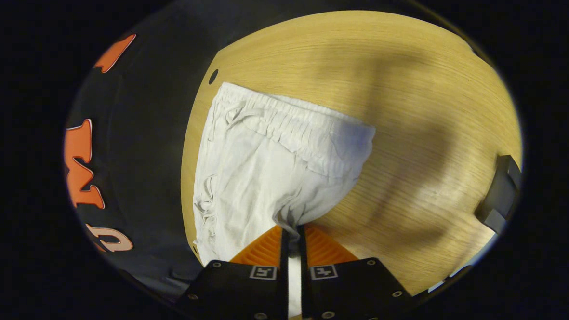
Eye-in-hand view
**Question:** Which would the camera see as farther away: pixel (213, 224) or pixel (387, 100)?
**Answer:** pixel (213, 224)

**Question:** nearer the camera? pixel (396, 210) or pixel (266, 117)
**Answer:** pixel (396, 210)

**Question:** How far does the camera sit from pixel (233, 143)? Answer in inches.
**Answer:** 8.2

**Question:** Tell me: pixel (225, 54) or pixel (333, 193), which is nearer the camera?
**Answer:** pixel (333, 193)

